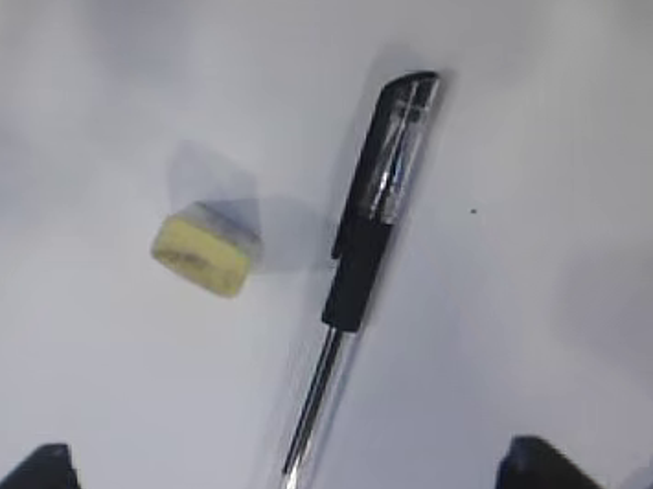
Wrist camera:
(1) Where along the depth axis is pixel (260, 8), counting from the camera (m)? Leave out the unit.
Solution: 0.230
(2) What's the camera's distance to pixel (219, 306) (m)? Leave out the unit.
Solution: 0.240
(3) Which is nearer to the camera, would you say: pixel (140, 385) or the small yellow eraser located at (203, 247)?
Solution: small yellow eraser located at (203, 247)
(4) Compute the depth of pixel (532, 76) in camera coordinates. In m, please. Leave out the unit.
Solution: 0.230
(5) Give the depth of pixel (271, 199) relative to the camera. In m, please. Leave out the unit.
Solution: 0.236
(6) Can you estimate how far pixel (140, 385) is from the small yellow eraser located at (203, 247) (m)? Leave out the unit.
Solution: 0.059
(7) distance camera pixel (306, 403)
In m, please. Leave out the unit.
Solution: 0.240
